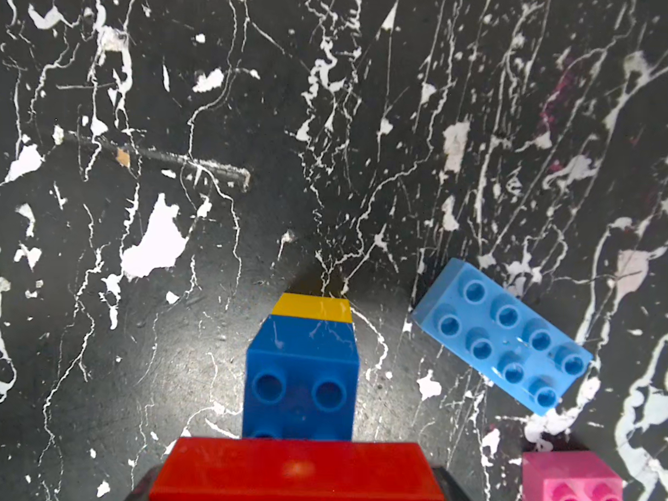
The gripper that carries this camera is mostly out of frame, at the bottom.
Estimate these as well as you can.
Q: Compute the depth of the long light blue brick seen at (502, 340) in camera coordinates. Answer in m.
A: About 0.152 metres
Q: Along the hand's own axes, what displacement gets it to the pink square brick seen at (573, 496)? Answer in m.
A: Right 0.113 metres / down 0.059 metres / forward 0.038 metres
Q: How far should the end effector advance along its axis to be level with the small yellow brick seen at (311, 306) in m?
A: About 0.070 metres
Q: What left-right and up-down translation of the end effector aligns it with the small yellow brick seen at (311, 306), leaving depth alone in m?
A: Right 0.002 metres / up 0.008 metres
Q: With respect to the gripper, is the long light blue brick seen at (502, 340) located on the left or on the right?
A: Right
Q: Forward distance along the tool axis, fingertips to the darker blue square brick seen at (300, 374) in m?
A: About 0.019 metres
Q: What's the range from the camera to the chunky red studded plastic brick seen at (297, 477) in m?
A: About 0.082 metres
